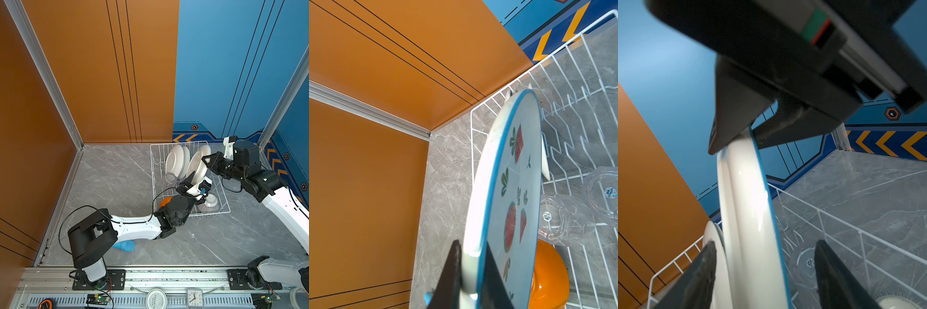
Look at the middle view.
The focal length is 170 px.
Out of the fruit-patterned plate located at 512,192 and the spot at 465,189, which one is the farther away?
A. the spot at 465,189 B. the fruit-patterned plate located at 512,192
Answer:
A.
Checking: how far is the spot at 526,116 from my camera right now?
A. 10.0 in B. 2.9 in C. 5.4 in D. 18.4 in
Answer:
C.
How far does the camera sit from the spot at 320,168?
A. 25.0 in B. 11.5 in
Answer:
A.
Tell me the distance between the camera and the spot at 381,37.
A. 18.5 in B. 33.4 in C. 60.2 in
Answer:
A.
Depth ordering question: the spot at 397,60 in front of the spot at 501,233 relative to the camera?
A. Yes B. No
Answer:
B.
